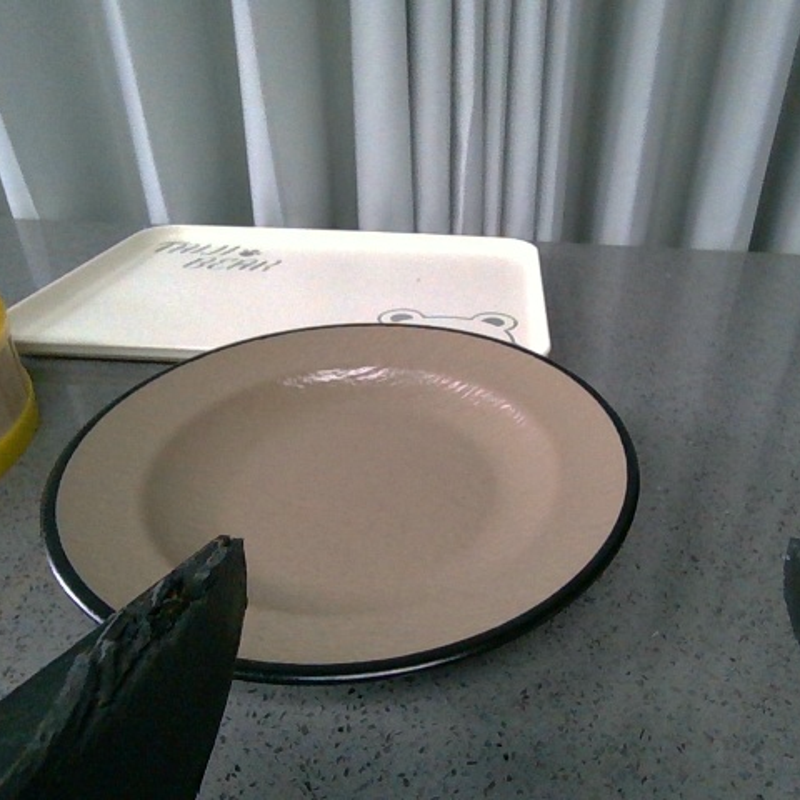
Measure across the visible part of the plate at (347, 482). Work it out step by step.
Physical size ~ 20.9 cm
Edges: (44, 535), (637, 469)
Apparent size = sqrt((637 - 44)**2 + (535 - 469)**2) = 597 px
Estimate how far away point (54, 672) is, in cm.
6.9
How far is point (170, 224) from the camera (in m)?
0.692
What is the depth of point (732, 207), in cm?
66.2
